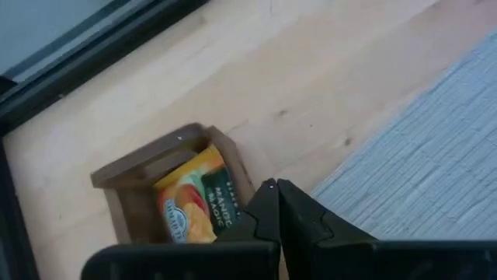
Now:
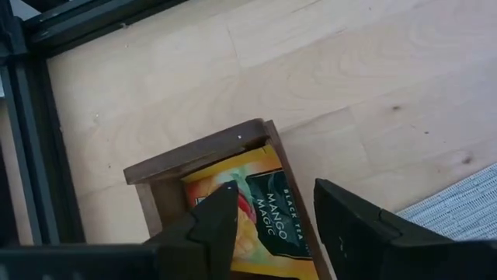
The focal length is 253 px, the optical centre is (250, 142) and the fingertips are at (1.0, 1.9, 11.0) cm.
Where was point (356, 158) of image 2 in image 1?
[260, 160]
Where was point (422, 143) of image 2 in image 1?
[309, 135]
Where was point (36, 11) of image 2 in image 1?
out of view
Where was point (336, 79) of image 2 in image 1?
[233, 99]
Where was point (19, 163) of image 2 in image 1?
out of view
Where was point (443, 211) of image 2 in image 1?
[339, 189]
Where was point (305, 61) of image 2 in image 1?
[207, 90]
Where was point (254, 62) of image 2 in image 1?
[168, 100]
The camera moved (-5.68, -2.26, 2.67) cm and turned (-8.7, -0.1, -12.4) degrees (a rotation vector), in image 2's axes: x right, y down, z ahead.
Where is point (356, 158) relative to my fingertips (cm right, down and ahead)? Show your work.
In image 1: (260, 160)
Lens distortion: small
Without the rotation = (260, 160) rotated by (8.7, 0.1, 12.4) degrees = (260, 124)
Shift in x = 260 − 356 = -96 px
Pixels from centre = 260 − 250 = 10 px
Depth = (focal length × move right − pixels from centre × move ahead) / shift = (253 × (-5.68) − 10 × 2.67) / (-96) = (-1437.04 − 26.7) / (-96) = -1463.74 / (-96) = 15.2 cm
Right of the camera = (x − centre x) × depth / focal length = (356 − 250) × 15.2 / 253 = 6.4 cm
Down from the camera = (y − centre y) × depth / focal length = (158 − 142) × 15.2 / 253 = 1.0 cm
Offset = (right, down, depth) − fingertips = (6.4, 1.0, 15.2) − (1.0, 1.9, 11.0) = (5.4, -0.9, 4.2) cm
Between the fingers? no
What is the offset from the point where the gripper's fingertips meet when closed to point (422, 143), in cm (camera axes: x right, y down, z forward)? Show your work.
In image 1: (309, 135)
Lens distortion: small
Without the rotation = (309, 135) rotated by (8.7, 0.1, 12.4) degrees = (314, 110)
Shift in x = 314 − 422 = -108 px
Pixels from centre = 314 − 250 = 64 px
Depth = (focal length × move right − pixels from centre × move ahead) / shift = (253 × (-5.68) − 64 × 2.67) / (-108) = (-1437.04 − 170.88) / (-108) = -1607.92 / (-108) = 14.9 cm
Right of the camera = (x − centre x) × depth / focal length = (422 − 250) × 14.9 / 253 = 10.1 cm
Down from the camera = (y − centre y) × depth / focal length = (143 − 142) × 14.9 / 253 = 0.1 cm
Offset = (right, down, depth) − fingertips = (10.1, 0.1, 14.9) − (1.0, 1.9, 11.0) = (9.1, -1.8, 3.9) cm
Between the fingers? no
